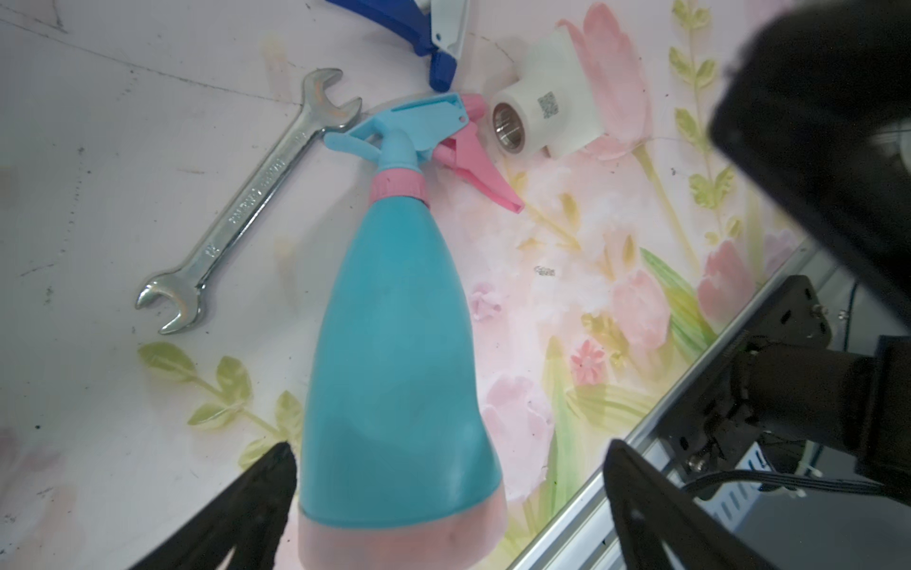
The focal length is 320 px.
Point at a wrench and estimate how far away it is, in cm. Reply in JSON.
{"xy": [178, 283], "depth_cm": 15.5}
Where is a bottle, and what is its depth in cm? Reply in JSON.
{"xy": [403, 501], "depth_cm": 9.9}
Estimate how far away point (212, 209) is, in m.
0.161
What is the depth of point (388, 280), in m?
0.132
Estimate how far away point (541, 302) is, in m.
0.216
